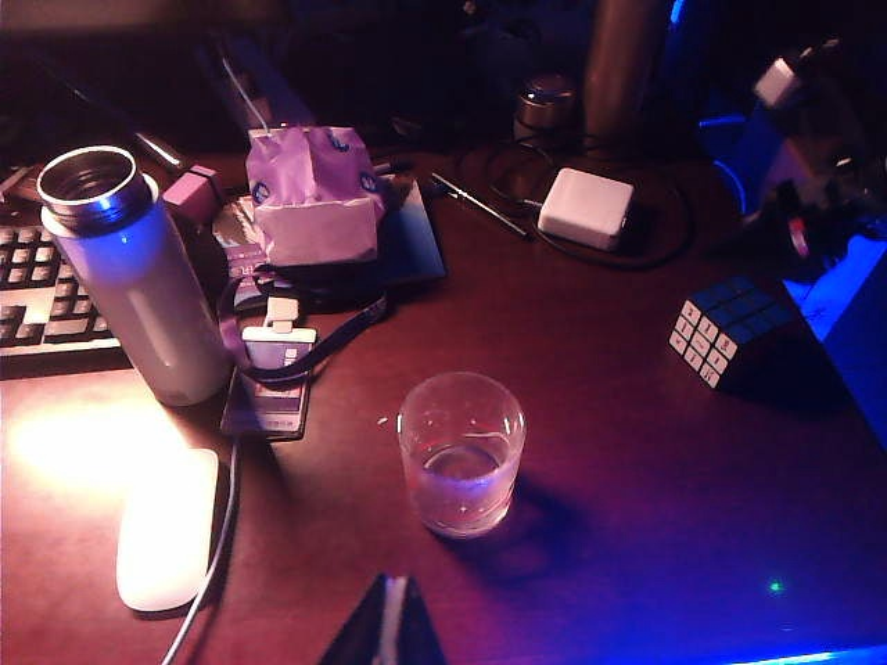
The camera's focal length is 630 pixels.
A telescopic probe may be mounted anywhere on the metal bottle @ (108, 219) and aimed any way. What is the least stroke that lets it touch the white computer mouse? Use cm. 4.4cm
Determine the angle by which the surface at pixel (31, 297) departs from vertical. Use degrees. 84°
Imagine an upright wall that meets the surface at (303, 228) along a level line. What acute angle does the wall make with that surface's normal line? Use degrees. 85°
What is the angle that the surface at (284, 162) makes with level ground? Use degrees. 22°
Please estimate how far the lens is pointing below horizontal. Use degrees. 51°
